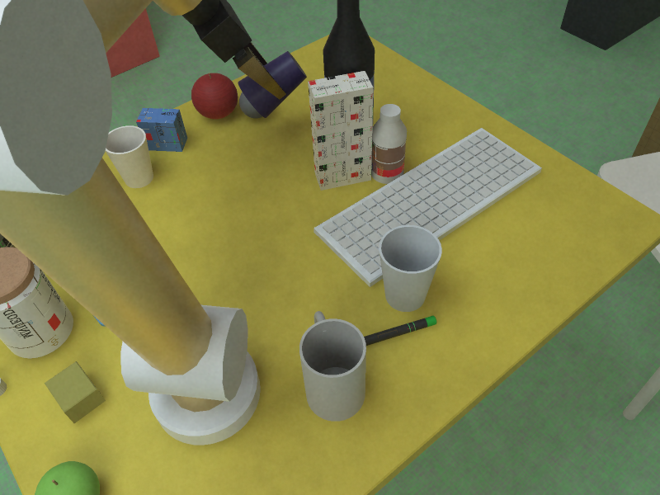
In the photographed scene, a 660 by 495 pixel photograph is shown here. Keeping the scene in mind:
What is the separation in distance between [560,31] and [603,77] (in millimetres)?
337

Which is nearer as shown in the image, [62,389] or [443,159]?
[62,389]

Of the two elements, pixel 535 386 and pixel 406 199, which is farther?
pixel 535 386

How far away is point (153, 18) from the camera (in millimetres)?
2690

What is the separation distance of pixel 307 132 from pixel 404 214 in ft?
0.866

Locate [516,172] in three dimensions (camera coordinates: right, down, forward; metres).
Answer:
(0.293, -0.118, 0.939)

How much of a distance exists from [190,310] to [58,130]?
0.910 feet

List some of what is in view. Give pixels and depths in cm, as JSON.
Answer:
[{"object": "keyboard", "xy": [427, 200], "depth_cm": 90.8}, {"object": "cup", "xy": [282, 76], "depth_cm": 92.5}, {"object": "mug", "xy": [333, 357], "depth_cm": 73.0}]

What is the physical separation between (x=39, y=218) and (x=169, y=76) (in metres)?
2.230

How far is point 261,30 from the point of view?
259.1 centimetres

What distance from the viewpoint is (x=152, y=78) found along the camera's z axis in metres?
2.395

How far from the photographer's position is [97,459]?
2.265 feet

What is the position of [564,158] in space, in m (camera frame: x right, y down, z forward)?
(0.386, -0.146, 0.979)

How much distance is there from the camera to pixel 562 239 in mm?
871

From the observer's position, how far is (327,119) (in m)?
0.847

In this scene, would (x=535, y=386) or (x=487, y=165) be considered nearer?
(x=487, y=165)

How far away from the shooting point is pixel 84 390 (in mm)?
709

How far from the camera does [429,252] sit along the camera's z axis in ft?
2.535
